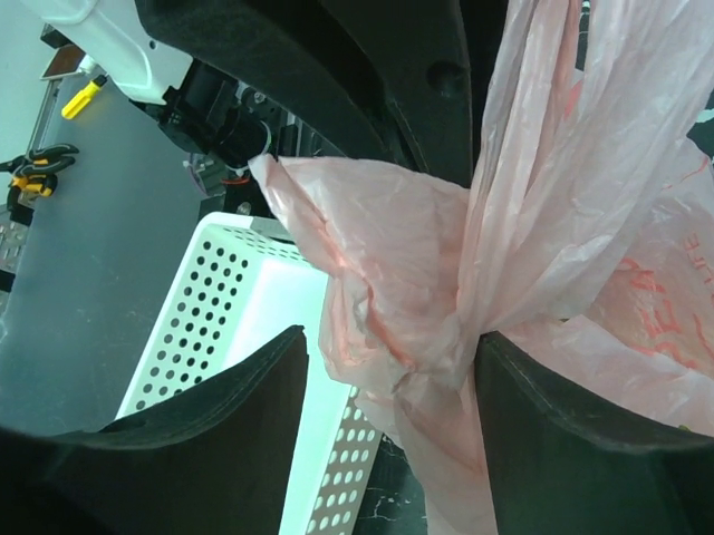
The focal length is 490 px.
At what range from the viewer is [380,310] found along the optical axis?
10.7 cm

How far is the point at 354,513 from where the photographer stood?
358 mm

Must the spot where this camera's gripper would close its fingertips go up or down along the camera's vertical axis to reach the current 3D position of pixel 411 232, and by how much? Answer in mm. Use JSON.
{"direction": "up", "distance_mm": 27}

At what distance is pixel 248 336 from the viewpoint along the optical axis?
482mm

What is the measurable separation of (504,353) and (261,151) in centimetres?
46.7

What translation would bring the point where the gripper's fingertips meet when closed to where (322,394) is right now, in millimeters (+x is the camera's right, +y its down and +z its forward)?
(-33, 89, 267)

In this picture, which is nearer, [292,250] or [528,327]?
[528,327]

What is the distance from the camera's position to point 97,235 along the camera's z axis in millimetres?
682

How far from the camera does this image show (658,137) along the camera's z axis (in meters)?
0.108

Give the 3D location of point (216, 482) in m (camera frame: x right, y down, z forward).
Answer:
(-0.021, 0.033, 0.076)

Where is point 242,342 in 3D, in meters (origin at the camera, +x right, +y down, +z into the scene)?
(-0.111, 0.074, 0.482)

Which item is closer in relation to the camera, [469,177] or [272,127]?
[469,177]

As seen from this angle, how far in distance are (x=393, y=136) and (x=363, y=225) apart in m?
0.032

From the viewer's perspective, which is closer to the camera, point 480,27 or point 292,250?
point 480,27

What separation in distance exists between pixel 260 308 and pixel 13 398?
1.352ft

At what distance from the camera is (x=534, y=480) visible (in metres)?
0.083

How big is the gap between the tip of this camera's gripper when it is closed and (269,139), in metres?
0.433

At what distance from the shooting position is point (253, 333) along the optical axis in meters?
0.480

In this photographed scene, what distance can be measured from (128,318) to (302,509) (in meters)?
0.330

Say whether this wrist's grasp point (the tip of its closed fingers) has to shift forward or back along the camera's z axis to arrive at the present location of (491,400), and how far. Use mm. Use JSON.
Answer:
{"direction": "back", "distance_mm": 33}

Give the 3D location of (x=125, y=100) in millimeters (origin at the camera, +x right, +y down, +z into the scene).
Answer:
(-351, -254, 765)

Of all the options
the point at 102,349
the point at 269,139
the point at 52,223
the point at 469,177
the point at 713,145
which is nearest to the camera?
the point at 469,177

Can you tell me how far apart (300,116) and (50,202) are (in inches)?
31.72

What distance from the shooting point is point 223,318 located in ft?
1.579

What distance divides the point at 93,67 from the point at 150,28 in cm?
90.0

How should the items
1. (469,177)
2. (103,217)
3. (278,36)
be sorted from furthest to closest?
(103,217) → (469,177) → (278,36)

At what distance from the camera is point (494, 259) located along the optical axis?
0.113 meters
